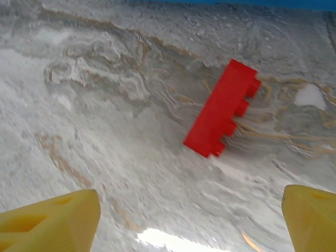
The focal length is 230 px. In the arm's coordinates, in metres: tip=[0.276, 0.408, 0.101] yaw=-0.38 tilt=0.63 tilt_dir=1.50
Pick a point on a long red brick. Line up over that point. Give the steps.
Long red brick: pixel (223, 108)
Going straight down, the gripper lands at: (213, 175)
Error right in the picture ≈ 0.013 m
Error up in the picture ≈ 0.044 m
Picture right, in the arm's axes = (cos(yaw), sin(yaw)) = (cos(-0.38), sin(-0.38)) = (0.929, -0.371)
Picture up, in the arm's axes = (-sin(yaw), cos(yaw)) = (0.371, 0.929)
Move = error right × picture right + error up × picture up = 0.013 × (0.929, -0.371) + 0.044 × (0.371, 0.929) = (0.028, 0.036) m
Target = tip + move = (0.276, 0.408) + (0.028, 0.036) = (0.304, 0.444) m
Length of the move = √(0.028² + 0.036²) = 0.046 m
Lined up before the move (within 0.02 m)? 0.046 ≥ 0.02, so no
